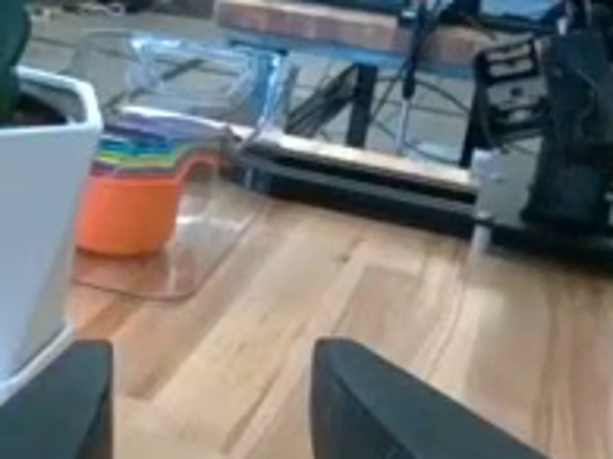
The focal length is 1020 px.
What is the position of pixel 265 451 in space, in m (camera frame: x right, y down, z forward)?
(-0.020, 0.098, 0.456)

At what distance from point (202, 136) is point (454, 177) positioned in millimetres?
256

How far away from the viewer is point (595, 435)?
522mm

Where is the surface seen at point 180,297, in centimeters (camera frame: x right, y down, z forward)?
(-7.5, 3.9, 59.5)

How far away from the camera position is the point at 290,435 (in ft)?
1.557

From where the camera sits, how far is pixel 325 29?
1.834 metres

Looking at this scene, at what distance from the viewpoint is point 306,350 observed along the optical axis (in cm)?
55.7

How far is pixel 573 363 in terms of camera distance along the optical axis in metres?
0.596

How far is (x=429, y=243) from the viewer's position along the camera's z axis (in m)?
0.744

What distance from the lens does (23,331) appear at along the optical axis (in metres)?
0.428

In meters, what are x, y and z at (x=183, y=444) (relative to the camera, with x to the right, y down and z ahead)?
(-0.055, 0.095, 0.450)

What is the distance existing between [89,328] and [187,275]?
0.334ft

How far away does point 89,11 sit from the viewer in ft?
16.410

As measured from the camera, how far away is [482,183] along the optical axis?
0.816m
